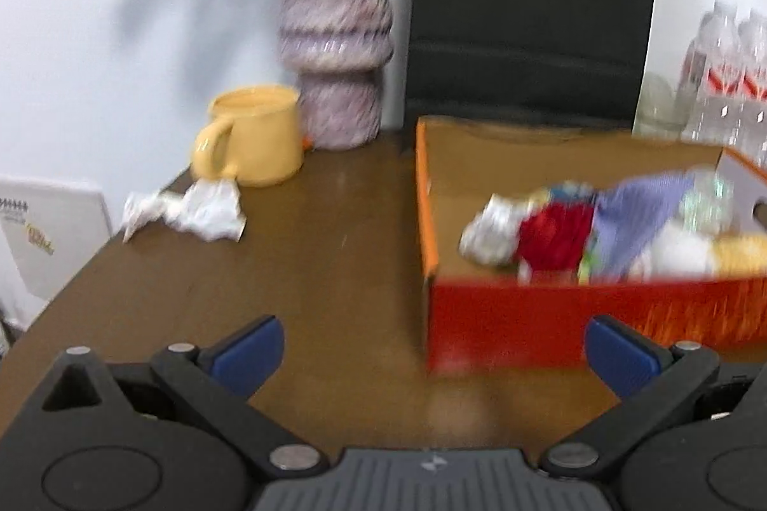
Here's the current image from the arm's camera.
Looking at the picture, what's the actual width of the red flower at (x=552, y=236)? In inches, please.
1.6
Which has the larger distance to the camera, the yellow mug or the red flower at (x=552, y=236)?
yellow mug
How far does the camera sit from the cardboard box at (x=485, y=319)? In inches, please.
8.9
